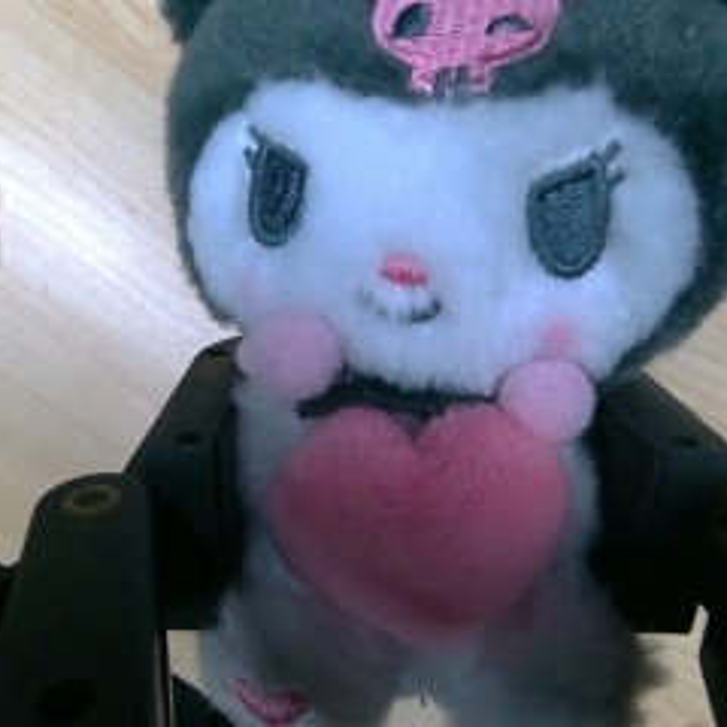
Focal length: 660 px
The z-distance from the camera to the pink heart at (416, 522) is 2.8 inches.
The real width of the pink heart at (416, 522) is roughly 1.2 inches.
The distance from the camera to the small plush toy at (474, 177) comes out to 2.7 inches.
